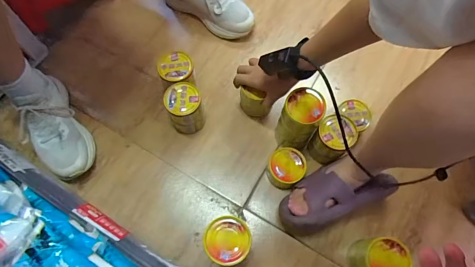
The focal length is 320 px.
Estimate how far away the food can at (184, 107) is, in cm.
66.5
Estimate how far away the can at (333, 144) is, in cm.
63.1
